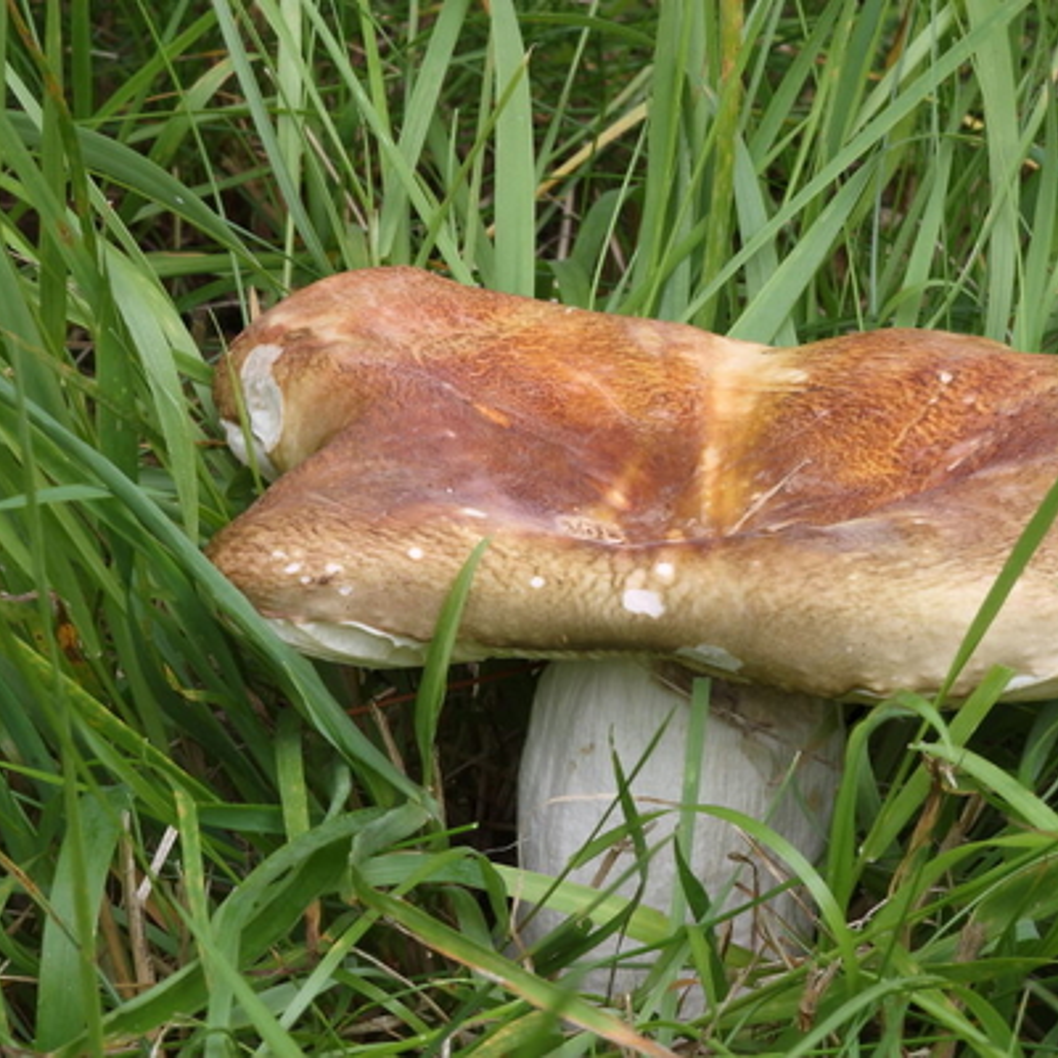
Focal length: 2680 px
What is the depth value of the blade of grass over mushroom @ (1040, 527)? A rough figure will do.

Roughly 336mm.

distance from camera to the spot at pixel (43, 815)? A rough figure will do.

Roughly 384mm.

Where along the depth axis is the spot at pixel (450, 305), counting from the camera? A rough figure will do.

Roughly 432mm.

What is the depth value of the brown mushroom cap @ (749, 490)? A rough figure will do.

Roughly 395mm.

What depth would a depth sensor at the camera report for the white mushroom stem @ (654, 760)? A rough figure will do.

Roughly 402mm.

